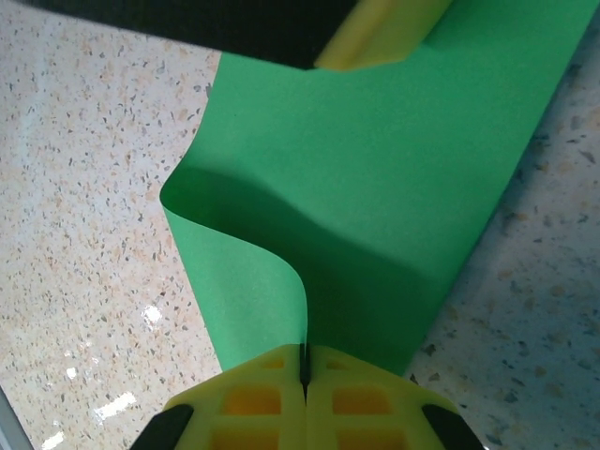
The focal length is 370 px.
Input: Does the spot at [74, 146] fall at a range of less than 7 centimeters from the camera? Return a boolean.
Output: false
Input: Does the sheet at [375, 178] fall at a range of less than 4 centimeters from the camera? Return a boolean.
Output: false
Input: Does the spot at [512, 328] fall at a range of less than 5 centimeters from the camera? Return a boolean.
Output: false
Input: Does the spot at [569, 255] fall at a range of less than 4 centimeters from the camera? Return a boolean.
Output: false
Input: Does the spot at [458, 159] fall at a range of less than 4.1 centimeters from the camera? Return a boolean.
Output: false
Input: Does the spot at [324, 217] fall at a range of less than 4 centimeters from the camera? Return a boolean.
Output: false
